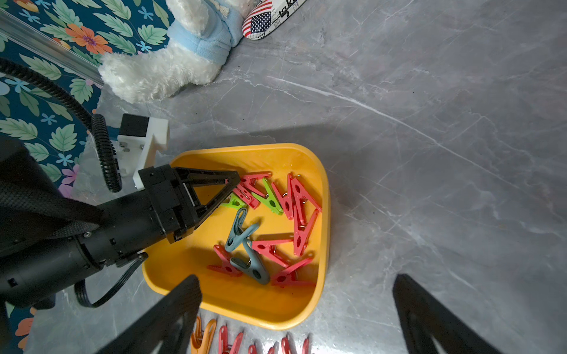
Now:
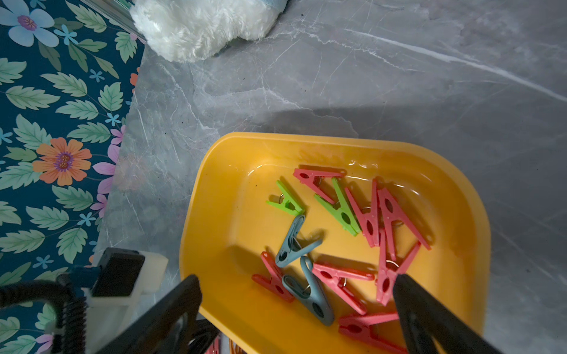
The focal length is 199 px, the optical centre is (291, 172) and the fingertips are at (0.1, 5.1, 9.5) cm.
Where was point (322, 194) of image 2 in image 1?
[256, 191]
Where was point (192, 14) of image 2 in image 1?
[150, 69]
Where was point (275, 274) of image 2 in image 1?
[225, 258]
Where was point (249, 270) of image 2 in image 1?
[205, 264]
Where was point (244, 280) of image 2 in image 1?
[201, 271]
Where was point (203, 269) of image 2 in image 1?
[168, 272]
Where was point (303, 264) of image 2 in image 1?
[245, 244]
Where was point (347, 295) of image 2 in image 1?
[276, 257]
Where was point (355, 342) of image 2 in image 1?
[283, 289]
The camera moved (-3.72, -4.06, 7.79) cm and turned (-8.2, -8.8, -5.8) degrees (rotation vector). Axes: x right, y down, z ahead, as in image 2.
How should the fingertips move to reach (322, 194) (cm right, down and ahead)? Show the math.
Match in image 1: (256, 191)
Lens distortion: small
Corrected for the turn = (256, 191) rotated by (8.2, 8.8, 5.8) degrees = (287, 160)
Shift in x = 287 − 322 = -35 px
Pixels from centre = 287 − 291 = -4 px
Depth = (focal length × move right − pixels from centre × move ahead) / shift = (199 × (-3.72) − (-4) × 7.79) / (-35) = (-740.28 − (-31.16)) / (-35) = -709.12 / (-35) = 20.3 cm
Right of the camera = (x − centre x) × depth / focal length = (322 − 291) × 20.3 / 199 = 3.2 cm
Down from the camera = (y − centre y) × depth / focal length = (194 − 172) × 20.3 / 199 = 2.2 cm
From the fingertips = (right, down, depth) − fingertips = (3.2, 2.2, 20.3) − (0.1, 5.1, 9.5) = (3.1, -2.9, 10.8) cm
Between the fingers? no
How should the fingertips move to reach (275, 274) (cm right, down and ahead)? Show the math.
Match in image 1: (225, 258)
Lens distortion: small
Corrected for the turn = (225, 258) rotated by (8.2, 8.8, 5.8) degrees = (254, 218)
Shift in y = 218 − 274 = -56 px
Pixels from centre = 218 − 172 = 46 px
Depth = (focal length × move down − pixels from centre × move ahead) / shift = (199 × (-4.06) − 46 × 7.79) / (-56) = (-807.94 − 358.34) / (-56) = -1166.28 / (-56) = 20.8 cm
Right of the camera ≈ -1.7 cm
Down from the camera ≈ 10.0 cm
From the fingertips = (right, down, depth) − fingertips = (-1.7, 10.0, 20.8) − (0.1, 5.1, 9.5) = (-1.8, 4.9, 11.3) cm
Between the fingers? no
